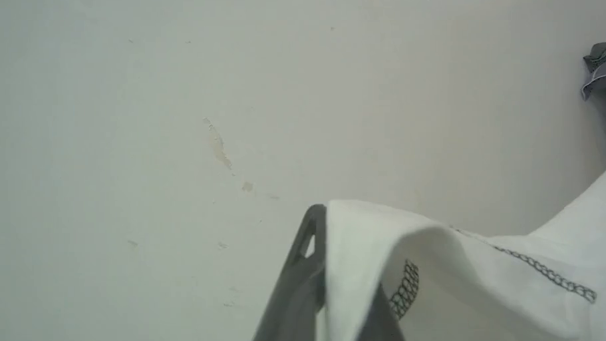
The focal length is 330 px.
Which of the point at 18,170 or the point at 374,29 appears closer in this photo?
the point at 18,170

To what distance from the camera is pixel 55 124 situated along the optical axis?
0.476 meters

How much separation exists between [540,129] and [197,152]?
0.753m

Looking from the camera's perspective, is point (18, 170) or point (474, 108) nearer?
point (18, 170)

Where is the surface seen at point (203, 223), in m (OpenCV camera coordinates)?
(-0.146, 0.079, 0.503)

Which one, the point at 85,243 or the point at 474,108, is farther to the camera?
the point at 474,108

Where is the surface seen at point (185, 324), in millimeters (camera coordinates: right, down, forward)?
(-165, 217, 480)

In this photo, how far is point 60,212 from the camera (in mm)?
460

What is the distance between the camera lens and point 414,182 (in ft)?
2.006

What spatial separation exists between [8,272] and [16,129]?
18.5 cm

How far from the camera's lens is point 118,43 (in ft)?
1.688

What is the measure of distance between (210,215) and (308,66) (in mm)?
307

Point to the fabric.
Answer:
[513,294]

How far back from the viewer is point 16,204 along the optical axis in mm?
449

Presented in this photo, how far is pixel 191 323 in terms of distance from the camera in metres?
0.482

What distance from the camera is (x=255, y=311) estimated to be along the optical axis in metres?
0.507

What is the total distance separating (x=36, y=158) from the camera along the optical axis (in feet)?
1.521

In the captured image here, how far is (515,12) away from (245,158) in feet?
2.380
